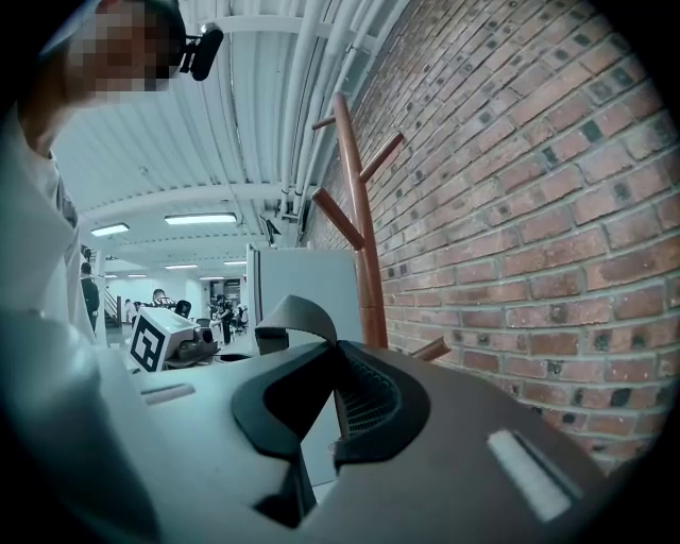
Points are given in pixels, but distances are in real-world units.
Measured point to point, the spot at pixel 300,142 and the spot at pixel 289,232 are 6.2 feet apart.
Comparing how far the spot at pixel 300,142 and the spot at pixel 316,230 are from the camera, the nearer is the spot at pixel 300,142.
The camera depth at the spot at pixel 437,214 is 1.4 feet.
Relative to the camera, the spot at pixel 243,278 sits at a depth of 13.2 feet.
